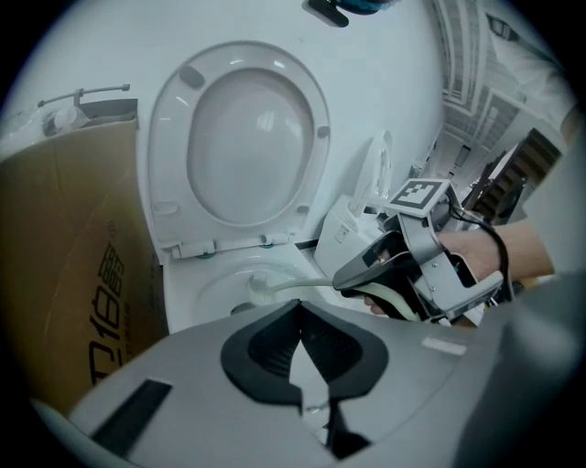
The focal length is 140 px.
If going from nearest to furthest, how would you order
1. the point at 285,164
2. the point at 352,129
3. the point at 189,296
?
the point at 189,296, the point at 285,164, the point at 352,129

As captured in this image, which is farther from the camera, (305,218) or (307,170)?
(305,218)

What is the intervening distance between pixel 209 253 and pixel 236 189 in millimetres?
161

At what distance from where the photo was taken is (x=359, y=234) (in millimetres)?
730

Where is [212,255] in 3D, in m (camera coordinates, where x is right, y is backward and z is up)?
(-0.195, -0.297, -0.053)

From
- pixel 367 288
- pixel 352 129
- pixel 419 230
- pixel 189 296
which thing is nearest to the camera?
pixel 419 230

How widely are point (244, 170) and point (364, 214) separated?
2.417ft

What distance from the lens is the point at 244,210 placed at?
29.0 centimetres

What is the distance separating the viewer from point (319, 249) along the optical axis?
3.311ft

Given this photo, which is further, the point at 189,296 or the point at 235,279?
the point at 235,279

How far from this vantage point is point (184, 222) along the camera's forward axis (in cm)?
21.2

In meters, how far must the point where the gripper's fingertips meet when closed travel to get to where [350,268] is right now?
0.083

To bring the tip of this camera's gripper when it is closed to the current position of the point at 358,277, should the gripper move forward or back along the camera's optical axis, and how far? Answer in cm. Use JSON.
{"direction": "forward", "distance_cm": 4.0}

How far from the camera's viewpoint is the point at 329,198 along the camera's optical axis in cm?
88.1

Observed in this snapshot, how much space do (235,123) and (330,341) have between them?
0.991ft

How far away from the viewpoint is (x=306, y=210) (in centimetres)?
38.1

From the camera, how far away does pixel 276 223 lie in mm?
357

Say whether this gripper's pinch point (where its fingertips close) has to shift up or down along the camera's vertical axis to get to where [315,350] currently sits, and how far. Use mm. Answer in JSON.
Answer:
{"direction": "down", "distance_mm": 28}

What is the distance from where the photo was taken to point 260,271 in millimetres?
393

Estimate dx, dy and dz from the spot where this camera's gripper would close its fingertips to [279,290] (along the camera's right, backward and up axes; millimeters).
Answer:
(-57, -305, -127)

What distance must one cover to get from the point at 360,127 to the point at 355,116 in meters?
0.084

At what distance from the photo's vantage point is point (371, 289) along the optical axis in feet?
0.450

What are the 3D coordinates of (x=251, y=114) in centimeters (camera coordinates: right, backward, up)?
(-7.7, -19.2, 20.9)

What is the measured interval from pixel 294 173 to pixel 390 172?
909 millimetres

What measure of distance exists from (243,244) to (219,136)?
0.245 m

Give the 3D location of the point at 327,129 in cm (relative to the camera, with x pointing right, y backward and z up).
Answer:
(7.5, -27.3, 24.3)

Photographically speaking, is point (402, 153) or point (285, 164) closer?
point (285, 164)
